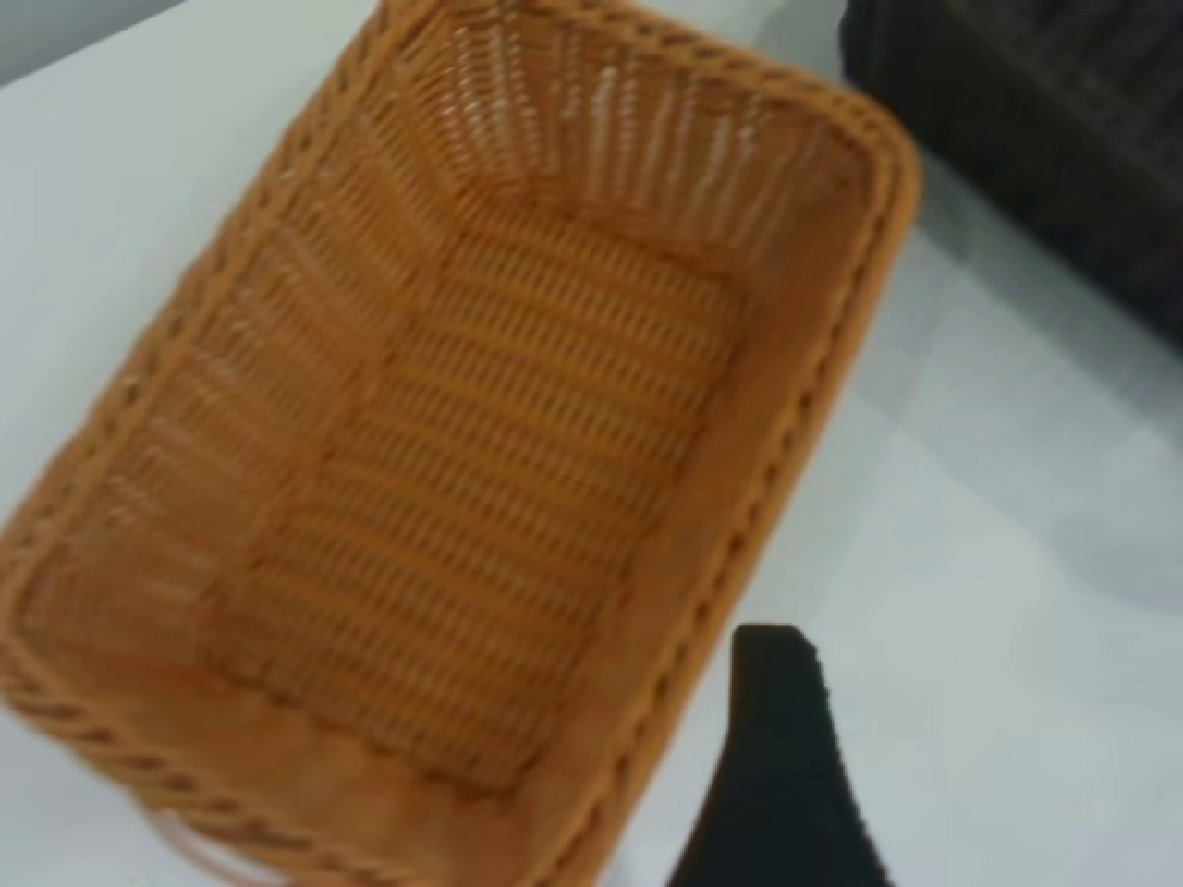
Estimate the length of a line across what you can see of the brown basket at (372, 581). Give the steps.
Real size ≈ 20.3 cm
Edge pixels: (178, 292), (747, 572)
Size in pixels = √((747 - 178)² + (572 - 292)²) = 634 px
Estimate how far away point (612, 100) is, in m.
0.425
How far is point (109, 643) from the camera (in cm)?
36.4
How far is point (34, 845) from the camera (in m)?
0.400
